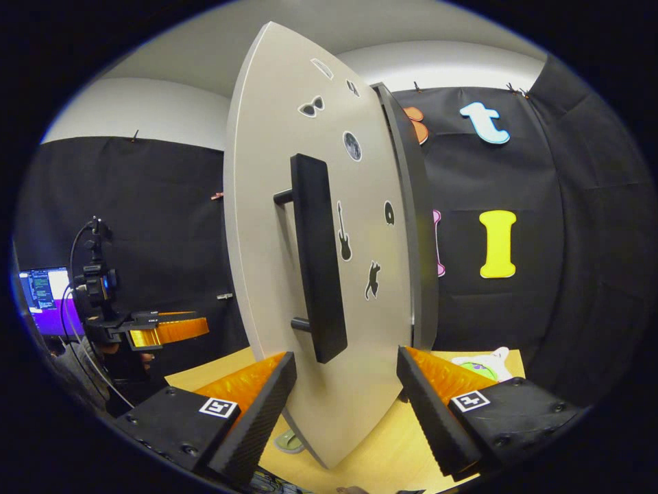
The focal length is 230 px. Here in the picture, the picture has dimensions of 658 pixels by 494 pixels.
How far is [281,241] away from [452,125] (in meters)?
0.910

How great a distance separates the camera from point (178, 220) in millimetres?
1002

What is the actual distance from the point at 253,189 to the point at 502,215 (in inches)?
33.17

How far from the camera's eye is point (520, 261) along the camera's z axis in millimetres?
589

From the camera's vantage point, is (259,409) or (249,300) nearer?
(259,409)

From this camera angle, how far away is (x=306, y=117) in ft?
0.547

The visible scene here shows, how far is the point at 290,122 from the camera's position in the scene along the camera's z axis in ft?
0.497

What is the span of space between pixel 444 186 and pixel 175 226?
1319 mm

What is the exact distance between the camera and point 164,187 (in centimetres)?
98.1

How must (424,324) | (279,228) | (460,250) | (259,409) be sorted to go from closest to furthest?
(259,409), (279,228), (424,324), (460,250)

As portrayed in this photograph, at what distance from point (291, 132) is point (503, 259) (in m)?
0.842

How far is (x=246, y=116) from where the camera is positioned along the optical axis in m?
0.116

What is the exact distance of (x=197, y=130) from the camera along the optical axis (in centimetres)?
109.1

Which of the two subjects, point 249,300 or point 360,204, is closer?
point 249,300

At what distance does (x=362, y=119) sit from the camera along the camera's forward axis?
0.269 metres

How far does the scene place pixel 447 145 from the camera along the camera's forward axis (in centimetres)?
67.7

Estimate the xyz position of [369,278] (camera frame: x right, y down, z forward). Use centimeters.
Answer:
(4.5, 3.9, 23.8)

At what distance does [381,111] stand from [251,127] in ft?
1.153

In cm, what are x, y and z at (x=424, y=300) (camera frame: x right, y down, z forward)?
(18.8, 11.9, 39.1)

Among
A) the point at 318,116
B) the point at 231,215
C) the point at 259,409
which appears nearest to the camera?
the point at 259,409

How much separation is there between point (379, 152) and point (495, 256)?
2.202ft

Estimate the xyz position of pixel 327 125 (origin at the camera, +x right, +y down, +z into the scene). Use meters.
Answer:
(-0.003, -0.141, 0.194)

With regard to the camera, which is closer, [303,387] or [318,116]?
[303,387]
